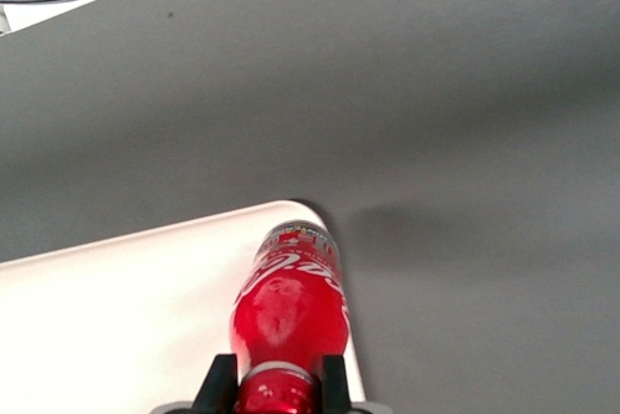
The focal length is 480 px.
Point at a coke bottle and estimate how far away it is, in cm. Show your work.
Position in the image: (291, 315)
Endpoints: (232, 352), (343, 353)
Span in the image = √((343 − 232)² + (353 − 352)²) = 111 px
Real span ≈ 3.8 cm
Distance from the camera = focal length × real span / span in the image = 480 × 3.8 / 111 = 16.4 cm
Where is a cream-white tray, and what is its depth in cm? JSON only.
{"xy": [75, 317], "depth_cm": 41.2}
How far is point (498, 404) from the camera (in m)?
0.382
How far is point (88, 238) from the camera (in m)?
0.405
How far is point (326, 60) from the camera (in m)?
0.368
